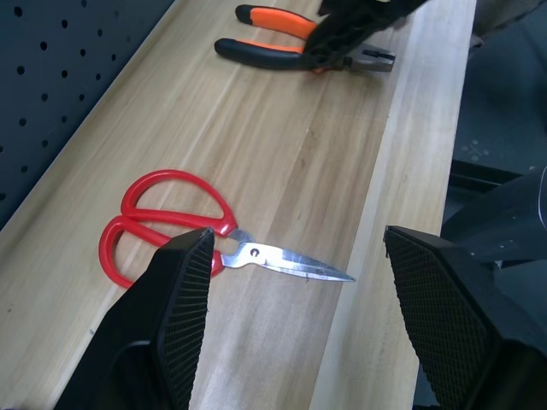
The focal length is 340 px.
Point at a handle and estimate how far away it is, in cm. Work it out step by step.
Pixel: (223, 225)
Edge pixels: (127, 189), (231, 209)
Size in pixels = √((231 - 127)² + (209 - 189)²) = 106 px
Physical size ≈ 7.5 cm
Distance from the camera = focal length × physical size / size in pixels = 340 × 7.5 / 106 = 24.1 cm
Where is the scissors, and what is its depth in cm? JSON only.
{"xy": [284, 260], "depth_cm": 22.4}
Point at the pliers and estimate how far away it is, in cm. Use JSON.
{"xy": [365, 57], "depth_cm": 27.5}
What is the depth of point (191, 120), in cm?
28.0
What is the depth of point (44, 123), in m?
0.246
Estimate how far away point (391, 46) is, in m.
0.305
